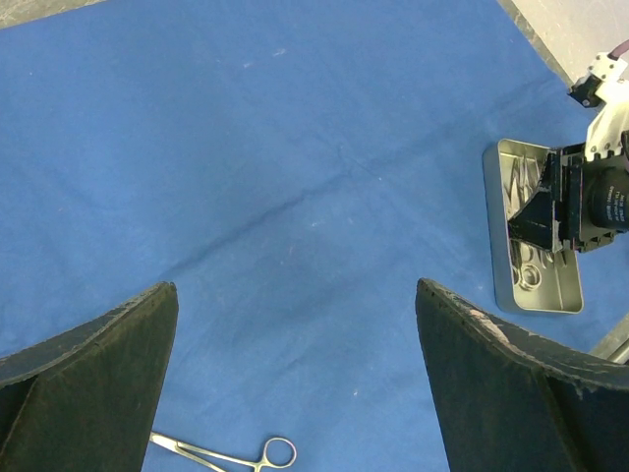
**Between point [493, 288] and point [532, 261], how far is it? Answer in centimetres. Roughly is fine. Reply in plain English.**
In the real scene, point [532, 261] and point [493, 288] are separated by 6 cm, point to point.

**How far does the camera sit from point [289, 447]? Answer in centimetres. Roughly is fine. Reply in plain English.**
The range from the camera to point [289, 447] is 36 cm.

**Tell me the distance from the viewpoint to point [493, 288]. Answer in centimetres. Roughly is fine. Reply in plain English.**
Along the camera's viewing axis, point [493, 288] is 47 cm out.

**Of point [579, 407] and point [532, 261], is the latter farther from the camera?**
yes

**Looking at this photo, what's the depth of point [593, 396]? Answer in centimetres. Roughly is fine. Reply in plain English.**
The distance between the lens and point [593, 396] is 6 cm.

